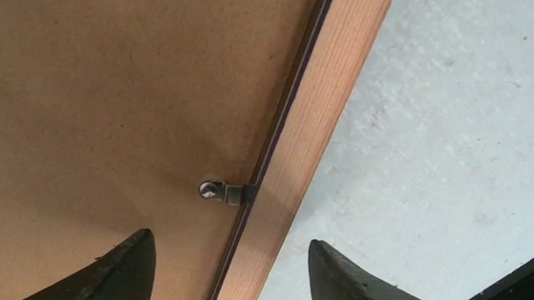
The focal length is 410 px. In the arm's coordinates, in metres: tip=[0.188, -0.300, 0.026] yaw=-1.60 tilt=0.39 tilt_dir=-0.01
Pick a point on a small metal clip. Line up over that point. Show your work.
Small metal clip: at (224, 192)
Spot straight below the gripper: (229, 242)
Offset right in the picture ~ -0.002 m
Offset up in the picture ~ 0.020 m
Picture right, in the arm's axes = (cos(yaw), sin(yaw)) = (cos(-1.60), sin(-1.60)) = (-0.029, -1.000)
Picture up, in the arm's axes = (-sin(yaw), cos(yaw)) = (1.000, -0.029)
Move = offset right * picture right + offset up * picture up = -0.002 * (-0.029, -1.000) + 0.020 * (1.000, -0.029) = (0.020, 0.001) m
Goal = tip + move = (0.188, -0.300) + (0.020, 0.001) = (0.208, -0.299) m
Distance to move = sqrt(0.020**2 + 0.001**2) = 0.02002 m
Lined up to begin with (within 0.02 m)? 0.02002 >= 0.02, so no
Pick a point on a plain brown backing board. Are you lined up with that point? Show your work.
Plain brown backing board: at (16, 115)
Spot straight below the gripper: (229, 242)
Offset right in the picture ~ -0.069 m
Offset up in the picture ~ 0.048 m
Picture right, in the arm's axes = (cos(yaw), sin(yaw)) = (cos(-1.60), sin(-1.60)) = (-0.029, -1.000)
Picture up, in the arm's axes = (-sin(yaw), cos(yaw)) = (1.000, -0.029)
Move = offset right * picture right + offset up * picture up = -0.069 * (-0.029, -1.000) + 0.048 * (1.000, -0.029) = (0.050, 0.068) m
Goal = tip + move = (0.188, -0.300) + (0.050, 0.068) = (0.238, -0.232) m
Distance to move = sqrt(0.050**2 + 0.068**2) = 0.084 m
Lined up (within 0.02 m)? 0.084 >= 0.02, so no
